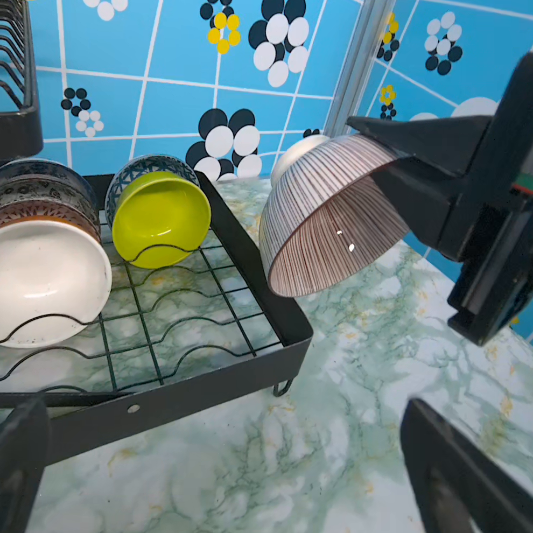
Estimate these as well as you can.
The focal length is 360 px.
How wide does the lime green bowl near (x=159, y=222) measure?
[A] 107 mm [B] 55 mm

[A]

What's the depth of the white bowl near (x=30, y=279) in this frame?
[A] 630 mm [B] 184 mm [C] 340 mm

[C]

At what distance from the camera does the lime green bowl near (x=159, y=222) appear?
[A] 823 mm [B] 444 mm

[B]

